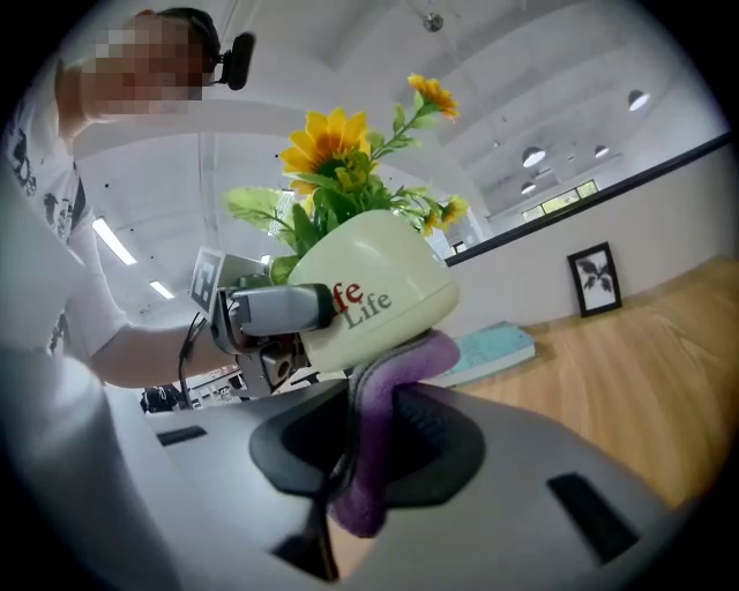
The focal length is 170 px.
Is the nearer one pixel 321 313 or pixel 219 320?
pixel 321 313

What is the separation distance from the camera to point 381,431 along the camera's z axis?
3.49 inches

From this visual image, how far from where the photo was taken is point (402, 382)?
0.091 meters

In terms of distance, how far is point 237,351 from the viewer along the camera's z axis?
0.126 m

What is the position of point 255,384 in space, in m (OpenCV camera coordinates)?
(-0.118, 0.097, 0.148)

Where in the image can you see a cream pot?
(371, 306)

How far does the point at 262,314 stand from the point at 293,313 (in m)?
0.024

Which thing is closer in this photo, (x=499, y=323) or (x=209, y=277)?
(x=209, y=277)

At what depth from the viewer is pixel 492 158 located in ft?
10.663

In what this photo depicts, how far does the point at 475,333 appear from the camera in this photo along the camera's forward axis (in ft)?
1.437

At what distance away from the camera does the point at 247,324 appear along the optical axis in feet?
0.318

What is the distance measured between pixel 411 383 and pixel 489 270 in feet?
1.544

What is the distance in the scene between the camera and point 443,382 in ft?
1.064

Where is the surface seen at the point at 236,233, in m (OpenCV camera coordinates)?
(-3.135, -1.347, 3.387)

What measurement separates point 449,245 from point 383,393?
527.4cm

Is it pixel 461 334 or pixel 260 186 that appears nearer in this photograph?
pixel 461 334

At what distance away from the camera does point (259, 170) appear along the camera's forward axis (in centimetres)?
228.7

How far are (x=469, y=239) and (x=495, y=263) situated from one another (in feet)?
15.321

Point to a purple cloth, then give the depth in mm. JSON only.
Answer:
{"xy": [375, 439], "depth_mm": 87}
